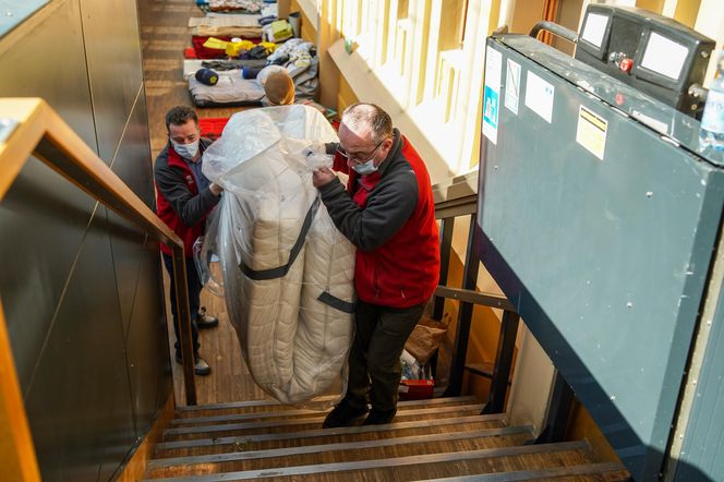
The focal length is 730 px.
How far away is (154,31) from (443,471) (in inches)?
447

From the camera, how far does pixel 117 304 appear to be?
2494 mm

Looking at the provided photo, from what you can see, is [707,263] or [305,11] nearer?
[707,263]

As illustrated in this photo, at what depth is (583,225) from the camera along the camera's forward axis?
1971 mm

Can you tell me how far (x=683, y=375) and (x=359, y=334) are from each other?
71.2 inches

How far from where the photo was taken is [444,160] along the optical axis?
197 inches

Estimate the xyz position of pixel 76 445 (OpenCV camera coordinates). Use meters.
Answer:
(-0.73, 0.52, 1.87)

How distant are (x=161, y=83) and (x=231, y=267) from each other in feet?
24.0

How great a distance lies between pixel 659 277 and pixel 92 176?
1.29 metres

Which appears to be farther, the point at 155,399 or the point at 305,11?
the point at 305,11

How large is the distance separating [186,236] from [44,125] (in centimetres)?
263

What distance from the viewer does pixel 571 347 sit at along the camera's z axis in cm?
214

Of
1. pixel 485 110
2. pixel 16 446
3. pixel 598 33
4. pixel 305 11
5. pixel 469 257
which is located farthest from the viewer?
pixel 305 11

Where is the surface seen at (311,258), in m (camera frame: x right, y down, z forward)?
(-0.21, 0.07, 3.03)

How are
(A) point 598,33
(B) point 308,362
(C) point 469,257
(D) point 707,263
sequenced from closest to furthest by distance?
(D) point 707,263
(A) point 598,33
(B) point 308,362
(C) point 469,257

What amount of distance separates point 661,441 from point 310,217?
1636mm

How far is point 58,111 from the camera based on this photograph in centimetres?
189

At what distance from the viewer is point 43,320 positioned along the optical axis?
1.64 meters

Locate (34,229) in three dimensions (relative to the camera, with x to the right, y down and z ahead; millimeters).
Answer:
(-732, -26, 1633)

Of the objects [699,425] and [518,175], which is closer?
[699,425]

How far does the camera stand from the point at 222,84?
363 inches

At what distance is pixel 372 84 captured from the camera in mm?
7145

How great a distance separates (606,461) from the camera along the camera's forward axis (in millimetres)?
2926
